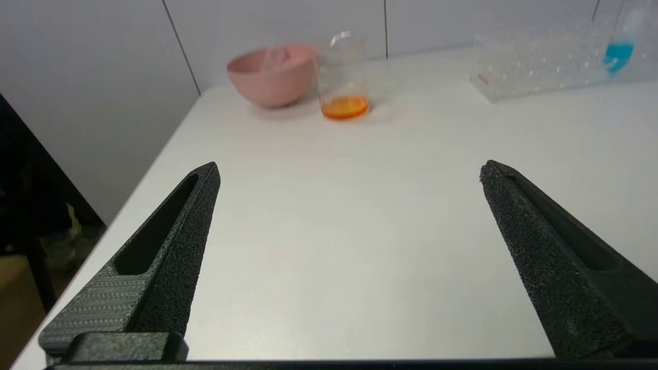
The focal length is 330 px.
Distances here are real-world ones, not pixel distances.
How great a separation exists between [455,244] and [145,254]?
0.258m

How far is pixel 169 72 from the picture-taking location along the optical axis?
686 millimetres

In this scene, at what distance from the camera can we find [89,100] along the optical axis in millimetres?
718

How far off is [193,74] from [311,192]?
0.478 m

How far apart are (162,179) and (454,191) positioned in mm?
362

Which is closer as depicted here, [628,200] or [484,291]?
[484,291]

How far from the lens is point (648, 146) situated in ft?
1.123

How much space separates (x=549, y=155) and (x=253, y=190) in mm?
330

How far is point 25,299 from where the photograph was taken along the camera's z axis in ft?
4.125

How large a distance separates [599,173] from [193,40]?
2.219 feet

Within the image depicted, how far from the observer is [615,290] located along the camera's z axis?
0.068 meters

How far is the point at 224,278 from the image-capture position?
296 mm

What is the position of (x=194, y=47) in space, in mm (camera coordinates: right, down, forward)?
(-262, -269, 656)

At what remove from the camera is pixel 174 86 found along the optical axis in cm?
70.5

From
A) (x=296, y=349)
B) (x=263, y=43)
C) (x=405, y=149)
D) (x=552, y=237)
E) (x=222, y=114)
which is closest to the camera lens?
(x=552, y=237)

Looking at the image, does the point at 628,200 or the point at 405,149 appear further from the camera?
the point at 405,149

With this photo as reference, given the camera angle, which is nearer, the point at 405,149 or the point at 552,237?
the point at 552,237

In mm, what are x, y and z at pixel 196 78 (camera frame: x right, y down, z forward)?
(-272, -219, 697)

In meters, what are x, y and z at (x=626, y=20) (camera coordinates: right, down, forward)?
(0.393, -0.212, 0.430)

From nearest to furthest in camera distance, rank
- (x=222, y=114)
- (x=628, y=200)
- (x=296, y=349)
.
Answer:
(x=296, y=349)
(x=628, y=200)
(x=222, y=114)

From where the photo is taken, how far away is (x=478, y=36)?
25.32 inches

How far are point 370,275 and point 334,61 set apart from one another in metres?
0.299

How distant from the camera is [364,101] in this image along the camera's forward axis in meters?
0.483
